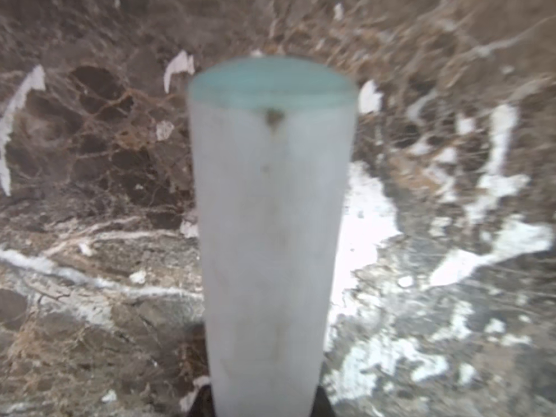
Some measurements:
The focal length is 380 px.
Of the two, pixel column 297, row 16 and pixel column 437, row 349, the one nearest the camera is pixel column 297, row 16.
Seen from the camera, of pixel column 517, row 258 and pixel column 107, row 65 the further one is pixel column 517, row 258.
Pixel column 107, row 65 and pixel column 431, row 122 sit about 10.5 cm from each other.
Taking depth into account, pixel column 297, row 16 and pixel column 437, row 349 are 12.9 cm apart.
Measured from the camera, pixel column 431, row 122 is 12.6 cm away.
